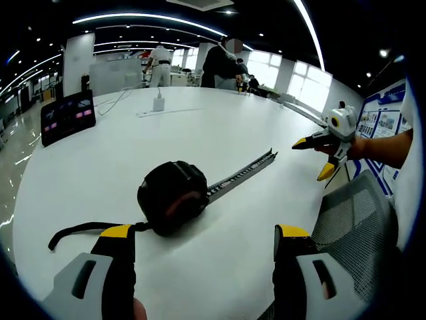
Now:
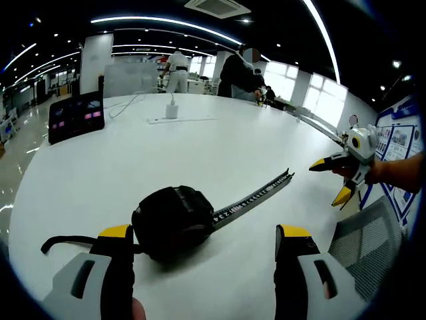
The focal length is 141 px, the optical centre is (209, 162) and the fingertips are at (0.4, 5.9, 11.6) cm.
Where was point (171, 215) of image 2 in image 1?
[173, 183]
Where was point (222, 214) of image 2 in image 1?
[214, 188]
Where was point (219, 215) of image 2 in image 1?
[211, 189]
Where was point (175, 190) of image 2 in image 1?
[174, 164]
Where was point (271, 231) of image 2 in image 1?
[260, 206]
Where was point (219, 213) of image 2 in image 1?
[211, 188]
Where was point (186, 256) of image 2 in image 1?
[186, 227]
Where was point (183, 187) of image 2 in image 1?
[180, 161]
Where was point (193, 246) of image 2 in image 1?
[191, 218]
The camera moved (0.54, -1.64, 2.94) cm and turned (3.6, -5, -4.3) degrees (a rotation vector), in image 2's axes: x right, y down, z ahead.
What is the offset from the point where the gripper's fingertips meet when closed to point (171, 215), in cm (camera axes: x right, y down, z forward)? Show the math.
In image 1: (173, 183)
Lens distortion: too large to triangulate
Depth by eye ≈ 10.4 cm
Right of the camera ≈ -3.0 cm
Down from the camera ≈ 4.3 cm
Offset = (right, down, depth) − fingertips = (-3.0, 4.3, 10.4) − (0.4, 5.9, 11.6) = (-3.4, -1.6, -1.2) cm
Is that point where the fingertips would close? maybe
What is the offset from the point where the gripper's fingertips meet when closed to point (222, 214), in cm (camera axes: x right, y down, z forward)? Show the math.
In image 1: (214, 188)
Lens distortion: too large to triangulate
Depth by eye ≈ 20.1 cm
Right of the camera ≈ 2.0 cm
Down from the camera ≈ 7.8 cm
Offset = (right, down, depth) − fingertips = (2.0, 7.8, 20.1) − (0.4, 5.9, 11.6) = (1.6, 1.9, 8.5) cm
Is that point where the fingertips would close? no
